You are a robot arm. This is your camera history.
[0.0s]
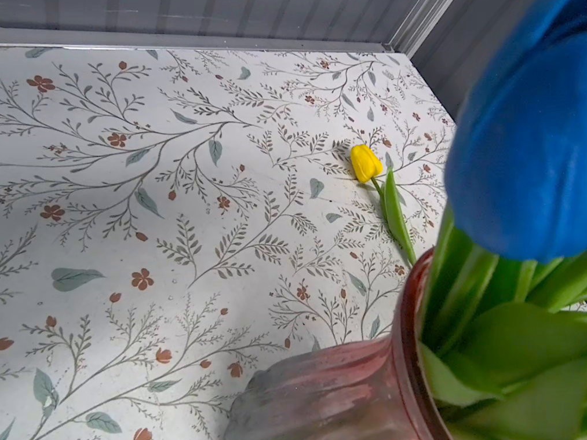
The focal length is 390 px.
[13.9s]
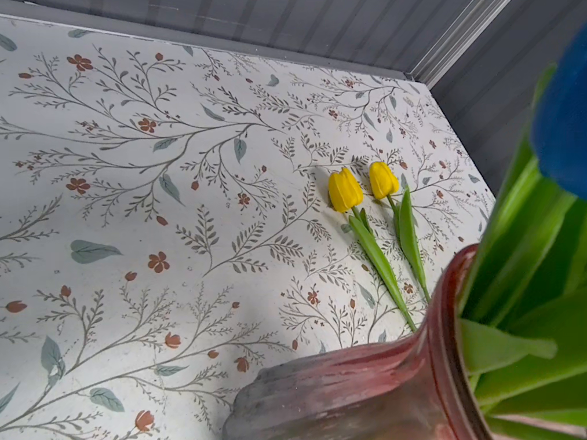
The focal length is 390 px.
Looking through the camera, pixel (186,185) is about 364 mm away.
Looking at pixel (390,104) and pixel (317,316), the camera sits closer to pixel (317,316).
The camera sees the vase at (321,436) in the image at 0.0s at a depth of 188 mm.
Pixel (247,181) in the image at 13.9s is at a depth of 401 mm.
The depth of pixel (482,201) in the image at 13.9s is 632 mm.
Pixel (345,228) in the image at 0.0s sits 438 mm from the camera.
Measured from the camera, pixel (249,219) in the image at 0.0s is 389 mm away.
